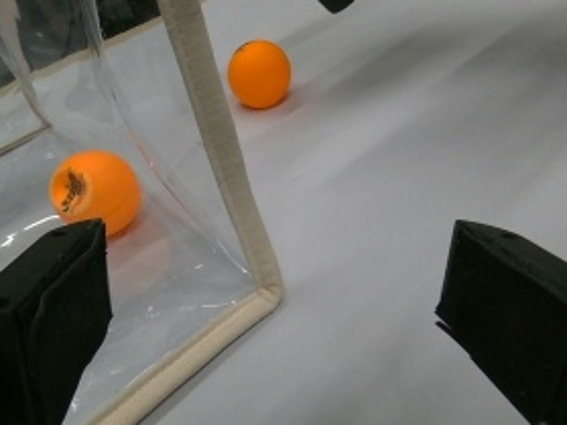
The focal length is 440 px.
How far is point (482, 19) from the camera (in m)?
0.328
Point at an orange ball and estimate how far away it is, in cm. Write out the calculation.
Position in the image: (94, 190)
Edges: (54, 176), (139, 203)
Size in pixels = sqrt((139 - 54)^2 + (203 - 176)^2) = 89 px
Physical size ≈ 4.0 cm
Depth = focal length * physical size / size in pixels = 440 * 4.0 / 89 = 19.8 cm
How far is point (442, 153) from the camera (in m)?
0.220
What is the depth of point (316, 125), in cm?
26.0
